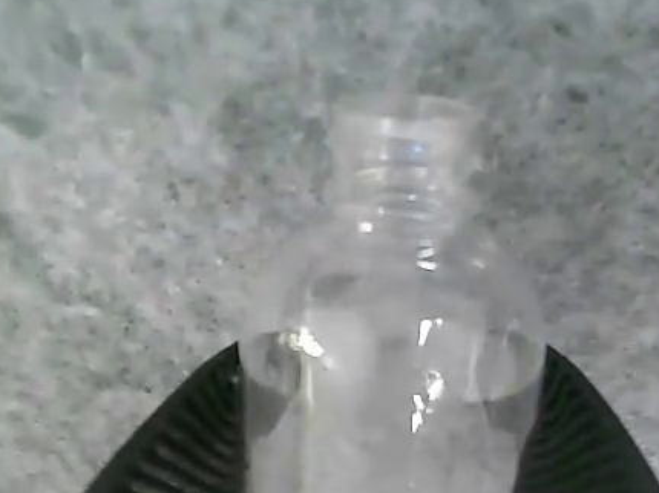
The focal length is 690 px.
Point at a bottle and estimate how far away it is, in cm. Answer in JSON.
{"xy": [394, 349], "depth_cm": 11.8}
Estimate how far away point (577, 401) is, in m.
0.11
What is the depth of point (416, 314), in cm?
11.5
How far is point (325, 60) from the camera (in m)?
0.11
